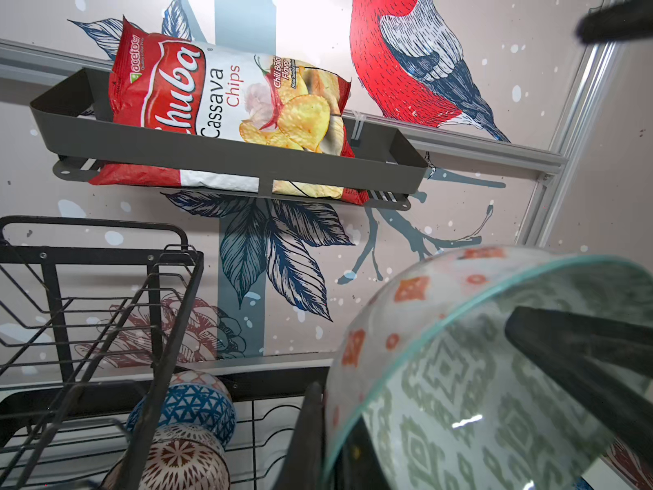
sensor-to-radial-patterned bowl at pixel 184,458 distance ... 307 millimetres.
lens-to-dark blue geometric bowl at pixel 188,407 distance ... 302 millimetres.
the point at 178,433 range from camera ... 271 millimetres.
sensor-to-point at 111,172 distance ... 261 millimetres.
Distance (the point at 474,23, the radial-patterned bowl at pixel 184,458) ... 713 millimetres.
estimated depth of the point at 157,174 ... 271 millimetres.
